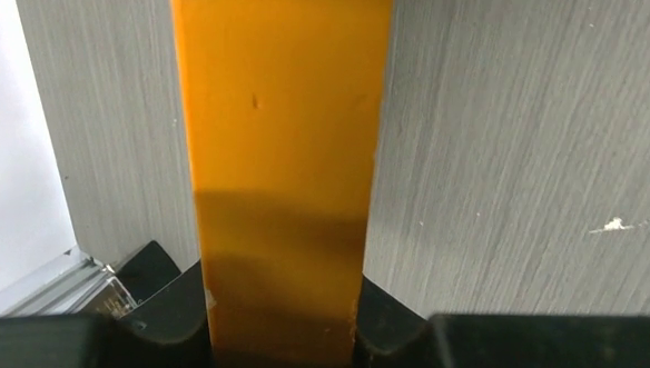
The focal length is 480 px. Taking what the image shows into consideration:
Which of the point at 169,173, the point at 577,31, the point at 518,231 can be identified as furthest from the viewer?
the point at 169,173

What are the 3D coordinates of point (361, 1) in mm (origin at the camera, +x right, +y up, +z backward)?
(4, 20, -52)

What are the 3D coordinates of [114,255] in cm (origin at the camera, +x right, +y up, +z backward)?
(-29.7, -10.0, -65.8)

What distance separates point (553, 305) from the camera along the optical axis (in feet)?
1.164

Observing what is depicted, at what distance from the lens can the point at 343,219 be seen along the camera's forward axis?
6.4 cm

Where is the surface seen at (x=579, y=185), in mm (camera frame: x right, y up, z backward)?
(159, -1, -308)

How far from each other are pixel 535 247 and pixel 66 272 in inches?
26.46

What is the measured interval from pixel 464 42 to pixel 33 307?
2.217 ft

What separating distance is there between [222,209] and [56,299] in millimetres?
759

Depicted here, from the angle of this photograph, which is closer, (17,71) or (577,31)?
(577,31)

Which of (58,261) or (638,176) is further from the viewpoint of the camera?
(58,261)

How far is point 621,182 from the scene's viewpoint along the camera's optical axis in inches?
11.61

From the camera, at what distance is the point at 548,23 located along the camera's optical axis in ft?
0.904

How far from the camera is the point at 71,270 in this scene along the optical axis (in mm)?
727

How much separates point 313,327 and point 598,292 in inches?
12.79

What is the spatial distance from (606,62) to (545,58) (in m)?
0.030

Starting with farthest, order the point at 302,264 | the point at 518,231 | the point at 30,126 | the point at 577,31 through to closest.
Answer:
the point at 30,126 > the point at 518,231 > the point at 577,31 > the point at 302,264

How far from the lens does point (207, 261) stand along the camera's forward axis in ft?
0.221

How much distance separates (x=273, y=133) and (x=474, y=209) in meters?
0.314

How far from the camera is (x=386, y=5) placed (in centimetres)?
5.2

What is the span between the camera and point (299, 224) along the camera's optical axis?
0.065m

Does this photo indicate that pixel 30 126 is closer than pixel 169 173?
No

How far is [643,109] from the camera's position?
0.273 metres
